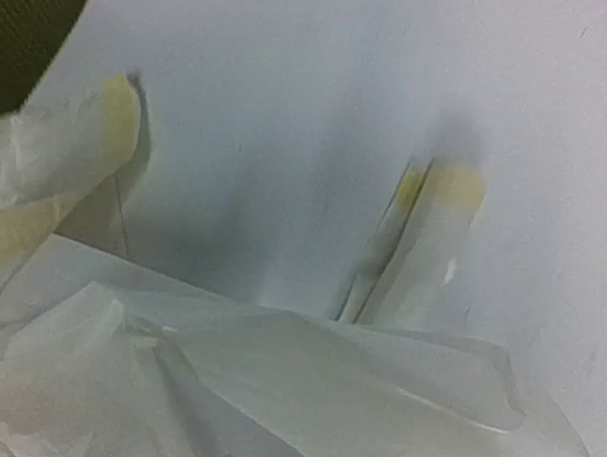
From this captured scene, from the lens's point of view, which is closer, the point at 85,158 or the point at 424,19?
the point at 85,158

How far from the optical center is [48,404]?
0.812 ft

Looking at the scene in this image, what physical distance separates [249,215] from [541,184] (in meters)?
0.20

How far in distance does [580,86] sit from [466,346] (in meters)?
0.22

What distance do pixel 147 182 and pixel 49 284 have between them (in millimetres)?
88

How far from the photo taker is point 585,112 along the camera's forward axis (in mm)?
315

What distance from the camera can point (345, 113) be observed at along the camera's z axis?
309 mm

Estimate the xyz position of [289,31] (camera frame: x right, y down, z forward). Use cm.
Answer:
(-0.9, -13.8, 32.1)

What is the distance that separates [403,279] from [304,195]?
3.11 inches

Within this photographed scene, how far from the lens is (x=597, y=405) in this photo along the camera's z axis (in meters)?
0.27

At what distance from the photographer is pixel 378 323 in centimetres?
28.2

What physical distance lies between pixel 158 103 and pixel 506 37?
0.842ft

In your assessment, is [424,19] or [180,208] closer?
[180,208]

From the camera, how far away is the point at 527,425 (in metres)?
0.27

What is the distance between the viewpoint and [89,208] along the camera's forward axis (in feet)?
0.96

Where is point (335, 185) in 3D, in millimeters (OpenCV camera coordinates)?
(20, -27, 299)

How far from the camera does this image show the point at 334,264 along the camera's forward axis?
0.29 metres

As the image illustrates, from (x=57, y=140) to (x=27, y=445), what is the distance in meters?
0.19

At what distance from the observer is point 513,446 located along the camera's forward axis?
26.1 centimetres

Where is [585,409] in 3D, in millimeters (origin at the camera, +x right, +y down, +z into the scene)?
(191, 118, 273)
